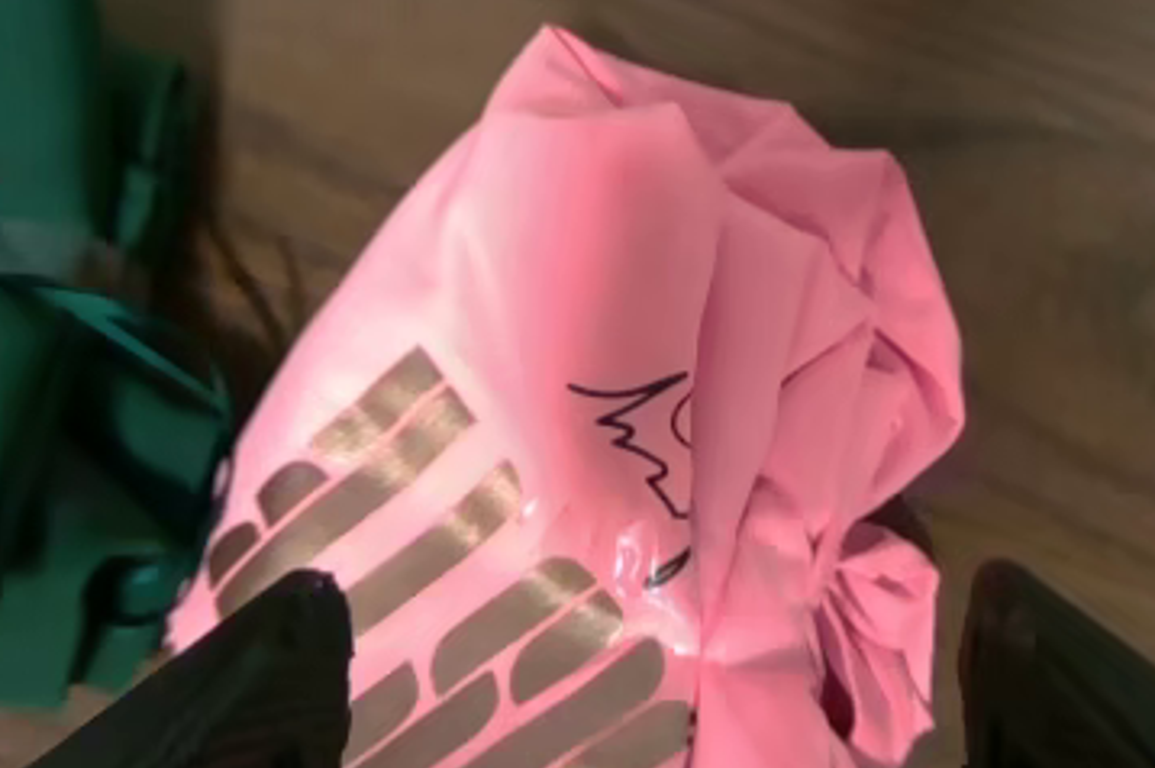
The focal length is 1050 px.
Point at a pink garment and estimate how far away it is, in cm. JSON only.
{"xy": [611, 395], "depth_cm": 18.1}
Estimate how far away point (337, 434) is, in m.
0.196
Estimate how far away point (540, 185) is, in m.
0.195
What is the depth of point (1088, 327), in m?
0.237
